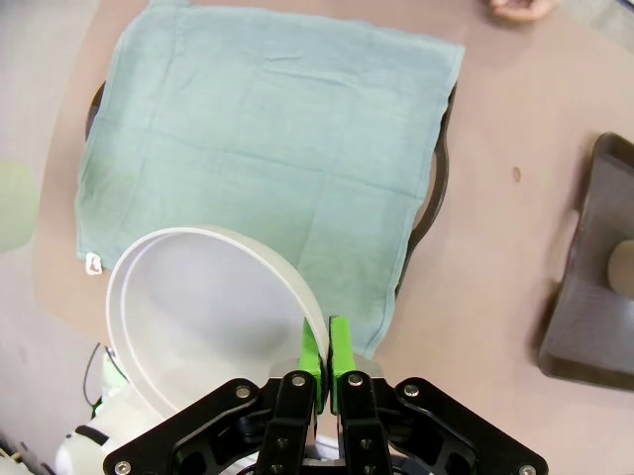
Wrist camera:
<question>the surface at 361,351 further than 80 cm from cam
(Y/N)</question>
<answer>N</answer>
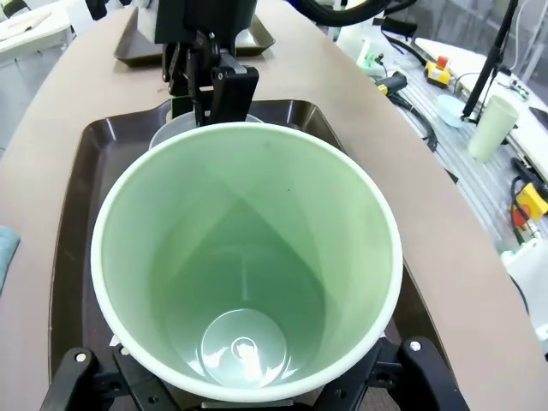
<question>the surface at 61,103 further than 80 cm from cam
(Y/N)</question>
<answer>N</answer>
